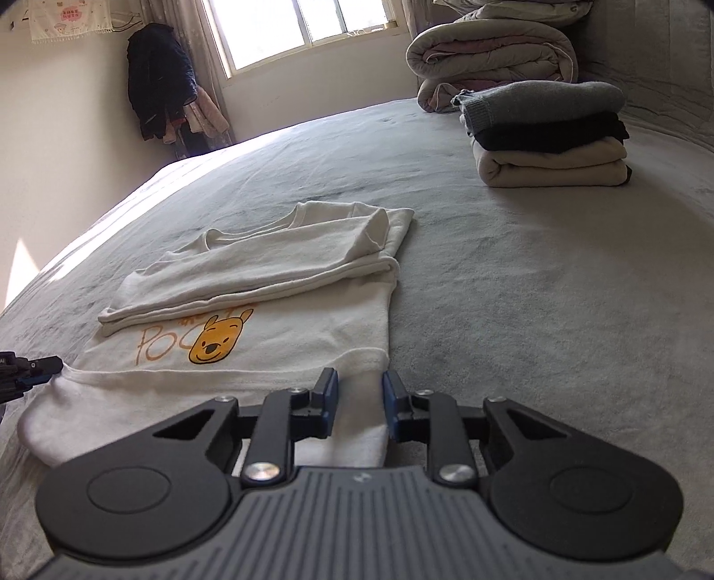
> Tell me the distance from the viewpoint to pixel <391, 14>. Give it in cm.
Around 175.8cm.
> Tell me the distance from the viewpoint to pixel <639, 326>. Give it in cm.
Around 15.2cm.
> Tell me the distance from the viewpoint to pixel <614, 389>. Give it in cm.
Around 13.0cm.
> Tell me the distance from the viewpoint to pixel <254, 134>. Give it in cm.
Around 237.7cm.
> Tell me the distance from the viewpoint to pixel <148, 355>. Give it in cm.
Around 24.9cm.
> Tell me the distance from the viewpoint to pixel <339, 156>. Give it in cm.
Around 62.4cm.
